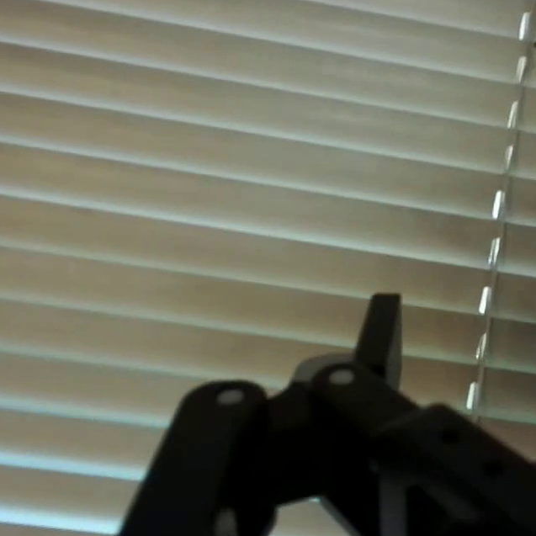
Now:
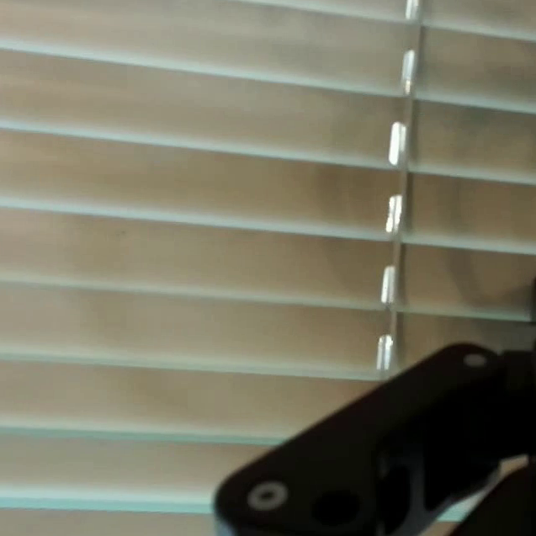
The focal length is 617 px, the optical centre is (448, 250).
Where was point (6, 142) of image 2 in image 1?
[239, 190]
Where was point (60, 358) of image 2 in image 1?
[254, 331]
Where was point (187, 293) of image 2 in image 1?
[341, 292]
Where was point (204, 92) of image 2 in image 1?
[364, 165]
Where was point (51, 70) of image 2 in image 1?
[273, 147]
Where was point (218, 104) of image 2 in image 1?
[371, 173]
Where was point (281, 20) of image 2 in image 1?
[414, 124]
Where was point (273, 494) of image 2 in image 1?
on the gripper
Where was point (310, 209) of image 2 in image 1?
[424, 241]
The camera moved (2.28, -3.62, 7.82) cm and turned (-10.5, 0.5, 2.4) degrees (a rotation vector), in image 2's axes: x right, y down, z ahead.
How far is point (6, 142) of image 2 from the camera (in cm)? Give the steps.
Same point in image 1: (239, 190)
Lens distortion: small
With the camera's turn undone = (239, 190) rotated by (10.5, -0.5, -2.4) degrees = (221, 82)
Disparity in x = 221 - 6 = 215 px
Pixels from centre = 221 - 448 = -227 px
Depth = (focal length · move right - pixels from centre · move ahead) / disparity = (617 · 2.28 - (-227) · 7.82) / 215 = (1406.76 - (-1775.14)) / 215 = 3181.9 / 215 = 14.8 cm
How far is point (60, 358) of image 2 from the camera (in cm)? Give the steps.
Same point in image 1: (254, 331)
Lens distortion: small
With the camera's turn undone = (254, 331) rotated by (10.5, -0.5, -2.4) degrees = (251, 226)
Disparity in x = 251 - 60 = 191 px
Pixels from centre = 251 - 448 = -197 px
Depth = (focal length · move right - pixels from centre · move ahead) / disparity = (617 · 2.28 - (-197) · 7.82) / 191 = (1406.76 - (-1540.54)) / 191 = 2947.3 / 191 = 15.4 cm
